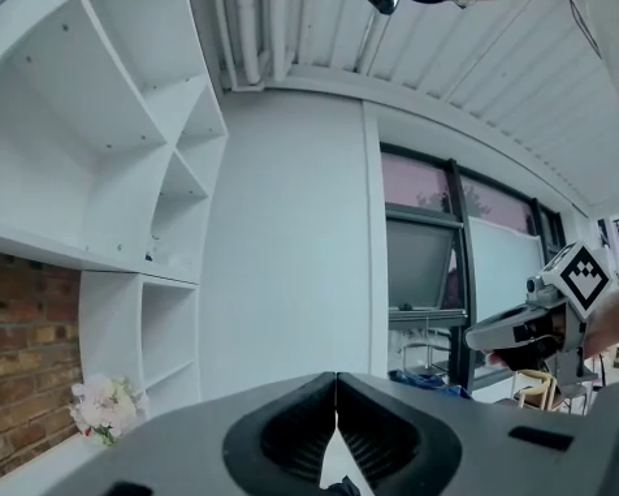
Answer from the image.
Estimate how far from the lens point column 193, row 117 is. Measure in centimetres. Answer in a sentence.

Relative to the camera, point column 193, row 117 sits at a depth of 67.0 centimetres.

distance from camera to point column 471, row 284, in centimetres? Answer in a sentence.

The distance between the lens and point column 471, row 284 is 130.9 centimetres.

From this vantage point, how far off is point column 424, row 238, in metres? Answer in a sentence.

Point column 424, row 238 lies at roughly 1.512 metres from the camera.

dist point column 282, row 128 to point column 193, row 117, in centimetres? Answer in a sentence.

The distance separating point column 282, row 128 and point column 193, row 117 is roughly 67.6 centimetres.

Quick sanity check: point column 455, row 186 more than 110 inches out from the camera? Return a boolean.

false

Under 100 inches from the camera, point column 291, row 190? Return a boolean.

true

